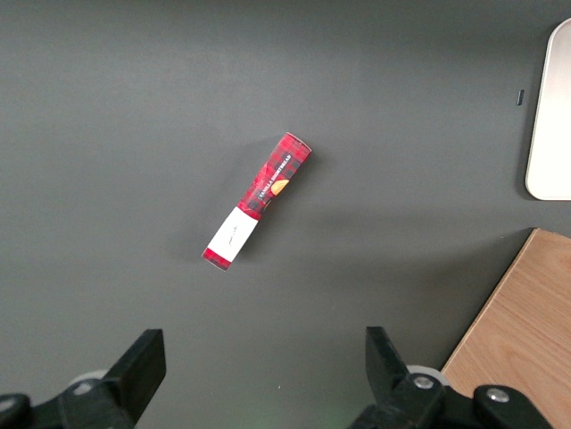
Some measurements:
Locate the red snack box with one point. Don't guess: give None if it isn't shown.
<257, 201>
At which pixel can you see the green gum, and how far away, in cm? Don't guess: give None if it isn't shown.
None
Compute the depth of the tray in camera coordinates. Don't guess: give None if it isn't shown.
Around 52.7 cm
